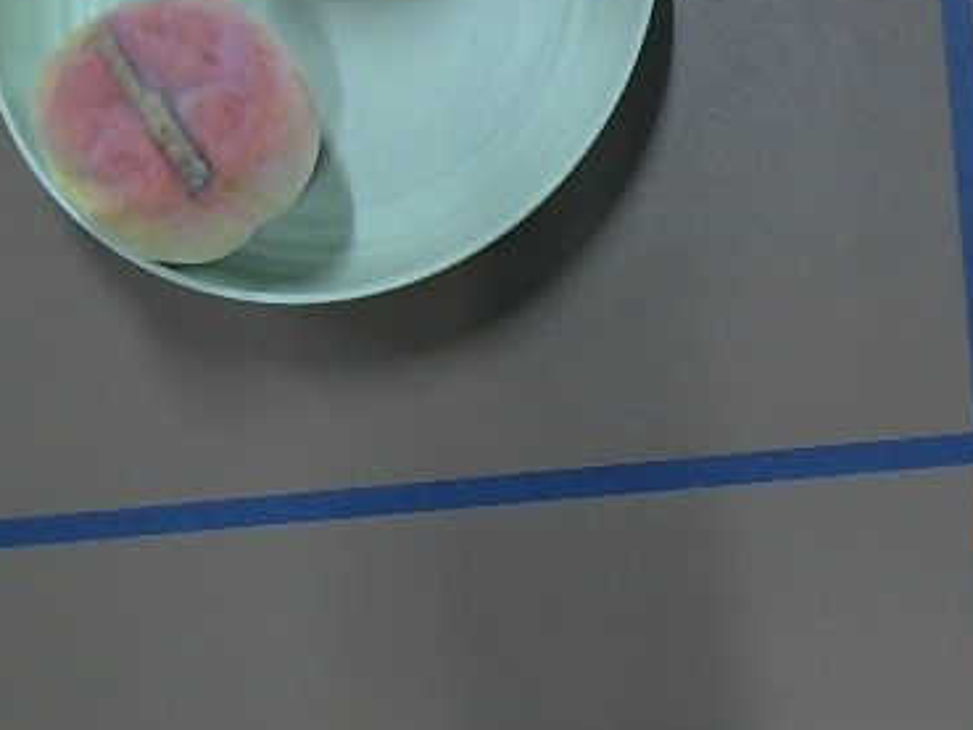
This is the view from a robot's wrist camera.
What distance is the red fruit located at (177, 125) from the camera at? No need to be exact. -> Estimated at 34 cm.
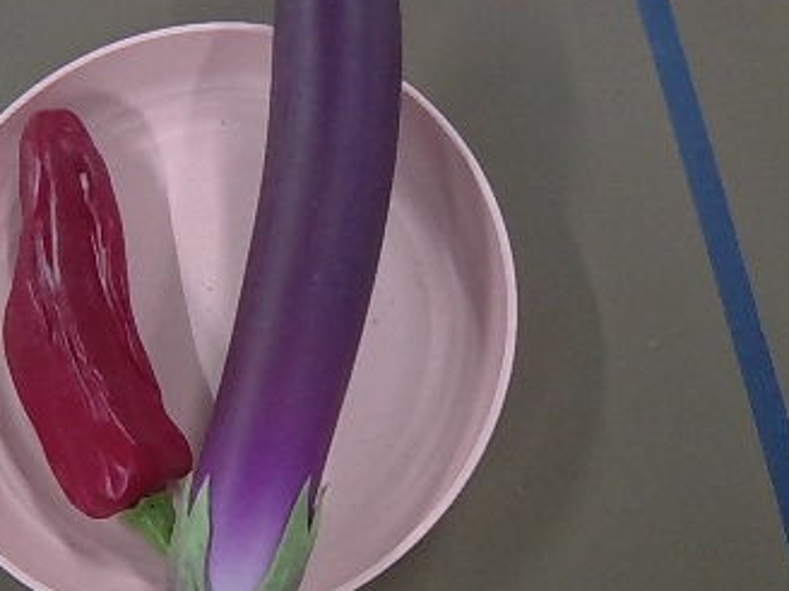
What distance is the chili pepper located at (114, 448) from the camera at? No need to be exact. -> Estimated at 34 cm.
